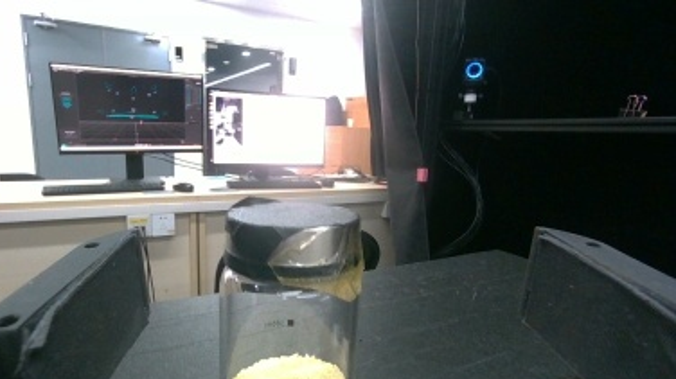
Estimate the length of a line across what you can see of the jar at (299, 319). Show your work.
Real span ≈ 5.2 cm
Endpoints: (222, 312), (354, 324)
Span in pixels = √((354 − 222)² + (324 − 312)²) = 133 px
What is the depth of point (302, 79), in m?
4.956
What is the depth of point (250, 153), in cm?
184.9
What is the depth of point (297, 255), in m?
0.135
